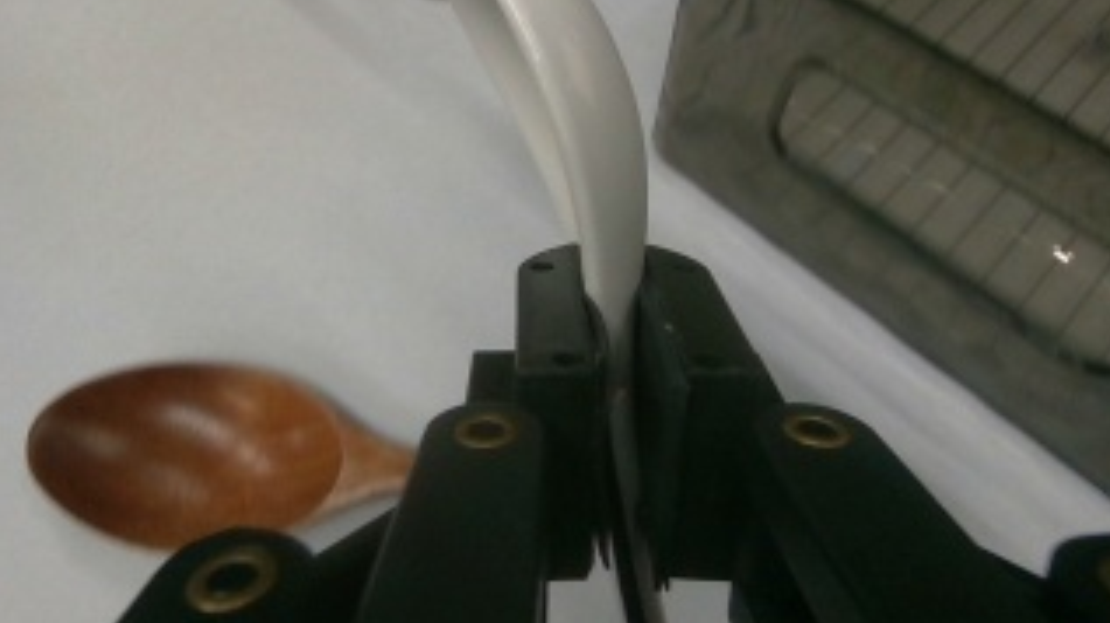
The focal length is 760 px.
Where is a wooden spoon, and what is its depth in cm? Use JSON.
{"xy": [183, 446], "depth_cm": 16.2}
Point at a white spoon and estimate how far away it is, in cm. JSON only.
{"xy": [562, 78], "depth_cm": 9.1}
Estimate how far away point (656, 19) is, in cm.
24.3
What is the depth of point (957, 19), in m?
0.24
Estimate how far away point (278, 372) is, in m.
0.19
